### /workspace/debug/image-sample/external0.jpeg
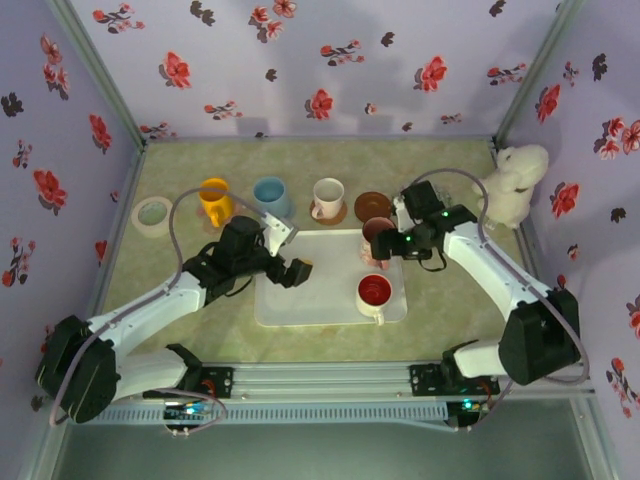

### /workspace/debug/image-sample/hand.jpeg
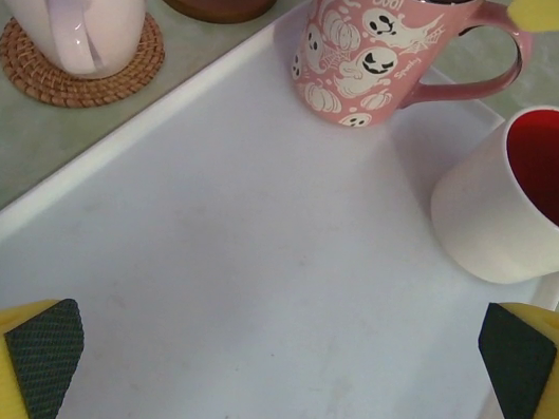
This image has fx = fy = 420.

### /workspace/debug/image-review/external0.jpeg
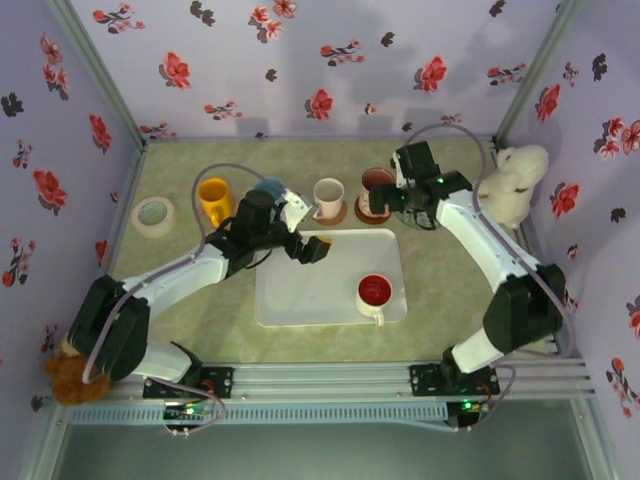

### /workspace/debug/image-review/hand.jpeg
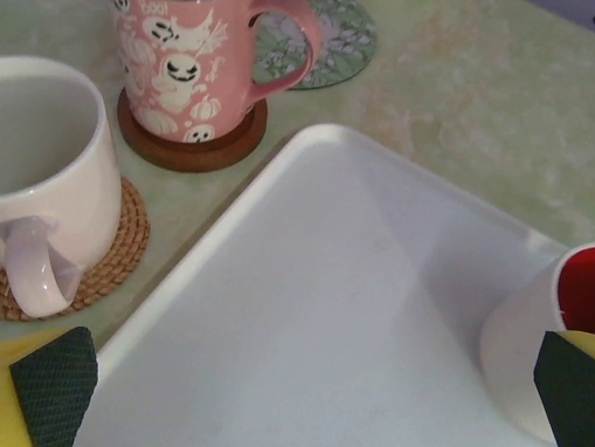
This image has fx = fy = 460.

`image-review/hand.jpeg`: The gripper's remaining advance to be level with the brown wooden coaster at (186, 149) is twenty-two centimetres.
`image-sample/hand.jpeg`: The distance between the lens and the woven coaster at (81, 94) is twenty-seven centimetres.
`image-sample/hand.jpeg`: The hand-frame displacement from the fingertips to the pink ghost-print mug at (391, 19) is six centimetres to the right, four centimetres up and fifteen centimetres forward.
